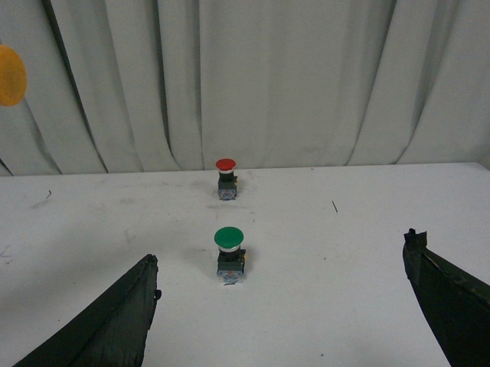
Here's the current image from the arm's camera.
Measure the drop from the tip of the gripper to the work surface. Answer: roughly 0.264 m
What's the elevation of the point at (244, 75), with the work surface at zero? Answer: roughly 0.223 m
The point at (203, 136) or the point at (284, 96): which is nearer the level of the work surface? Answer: the point at (203, 136)
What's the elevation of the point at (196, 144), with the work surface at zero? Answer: roughly 0.073 m
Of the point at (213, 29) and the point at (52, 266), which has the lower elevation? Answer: the point at (52, 266)
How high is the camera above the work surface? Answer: roughly 0.335 m
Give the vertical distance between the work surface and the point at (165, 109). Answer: roughly 0.155 m
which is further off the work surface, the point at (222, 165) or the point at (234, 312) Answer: the point at (222, 165)
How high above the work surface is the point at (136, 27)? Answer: roughly 0.311 m
